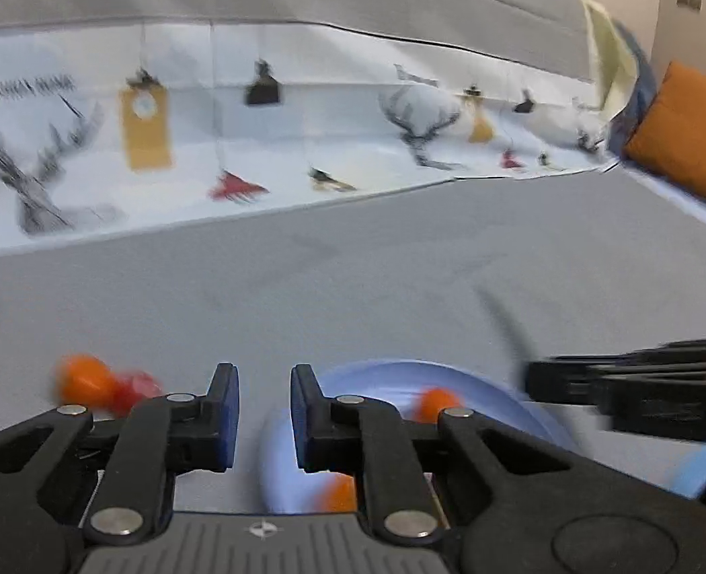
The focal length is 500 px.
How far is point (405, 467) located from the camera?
0.263ft

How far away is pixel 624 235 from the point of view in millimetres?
770

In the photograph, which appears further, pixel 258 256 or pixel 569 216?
pixel 569 216

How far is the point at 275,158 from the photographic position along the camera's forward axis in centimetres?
69.0

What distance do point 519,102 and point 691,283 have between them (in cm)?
52.9

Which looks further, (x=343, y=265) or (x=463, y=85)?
(x=463, y=85)

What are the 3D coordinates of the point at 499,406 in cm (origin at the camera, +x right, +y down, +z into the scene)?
(10.9, 8.7, 34.8)

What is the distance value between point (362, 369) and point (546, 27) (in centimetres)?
104.0

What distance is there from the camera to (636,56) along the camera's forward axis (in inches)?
50.83

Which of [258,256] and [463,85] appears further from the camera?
[463,85]

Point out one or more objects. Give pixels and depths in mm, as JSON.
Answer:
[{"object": "loose orange", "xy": [83, 378], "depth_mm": 279}, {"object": "plate", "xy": [388, 378], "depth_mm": 354}]

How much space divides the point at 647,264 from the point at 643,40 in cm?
158.0

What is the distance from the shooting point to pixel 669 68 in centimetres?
132.2

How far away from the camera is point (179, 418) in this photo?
0.330 ft

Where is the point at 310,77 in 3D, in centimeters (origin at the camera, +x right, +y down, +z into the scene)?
(-5.4, -30.4, 68.1)

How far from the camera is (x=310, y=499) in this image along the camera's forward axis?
26.5 centimetres

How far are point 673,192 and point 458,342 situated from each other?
1.126 meters

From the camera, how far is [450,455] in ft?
0.307
